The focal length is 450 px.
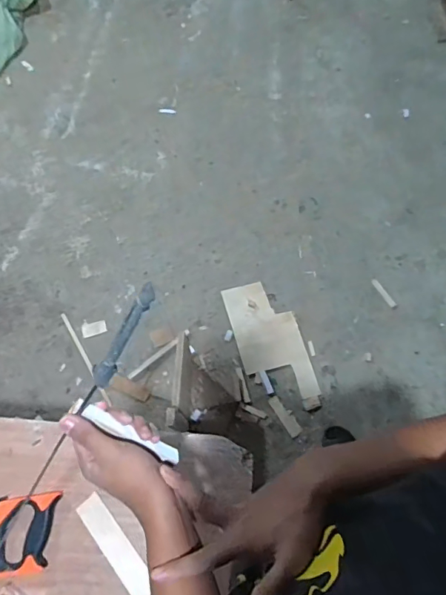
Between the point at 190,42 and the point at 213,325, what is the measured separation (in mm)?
1414

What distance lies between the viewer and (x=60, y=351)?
1.562 m

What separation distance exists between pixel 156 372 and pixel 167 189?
0.746m

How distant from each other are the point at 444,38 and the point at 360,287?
1.338 m

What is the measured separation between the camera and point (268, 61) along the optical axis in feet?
6.727

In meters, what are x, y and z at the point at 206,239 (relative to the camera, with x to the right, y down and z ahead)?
(-0.066, -0.229, 1.755)

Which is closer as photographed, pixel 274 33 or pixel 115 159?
pixel 115 159

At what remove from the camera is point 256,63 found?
6.745 ft

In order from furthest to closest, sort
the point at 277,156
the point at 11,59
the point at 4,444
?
the point at 11,59, the point at 277,156, the point at 4,444

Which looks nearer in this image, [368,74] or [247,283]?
[247,283]

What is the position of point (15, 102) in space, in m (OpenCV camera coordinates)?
(-0.932, -0.878, 2.004)

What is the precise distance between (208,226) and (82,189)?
53.4 centimetres

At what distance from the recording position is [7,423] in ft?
2.644

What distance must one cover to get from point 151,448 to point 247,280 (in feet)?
4.120

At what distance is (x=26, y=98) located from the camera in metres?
2.009

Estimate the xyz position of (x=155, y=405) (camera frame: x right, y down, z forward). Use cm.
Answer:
(-22.9, 36.9, 152.3)

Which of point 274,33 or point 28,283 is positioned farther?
point 274,33

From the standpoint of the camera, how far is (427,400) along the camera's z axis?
149.7 cm

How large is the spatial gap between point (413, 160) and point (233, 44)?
100.8 centimetres

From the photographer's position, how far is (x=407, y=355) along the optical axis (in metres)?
1.580

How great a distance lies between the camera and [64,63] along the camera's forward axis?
80.66 inches

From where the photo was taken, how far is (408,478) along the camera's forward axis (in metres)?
0.332

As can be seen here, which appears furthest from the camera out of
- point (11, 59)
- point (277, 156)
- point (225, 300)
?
point (11, 59)
